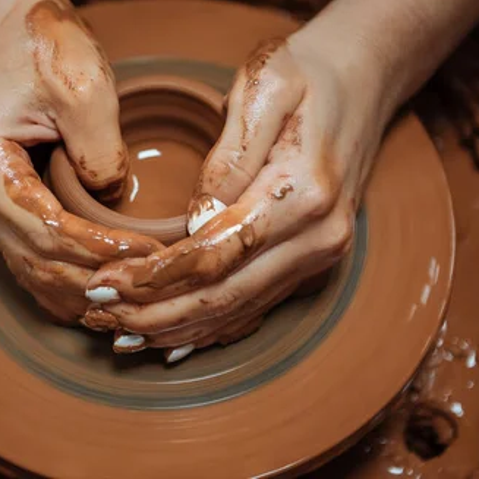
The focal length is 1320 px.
the clay pot at 154,157 depth value = 62.6 centimetres
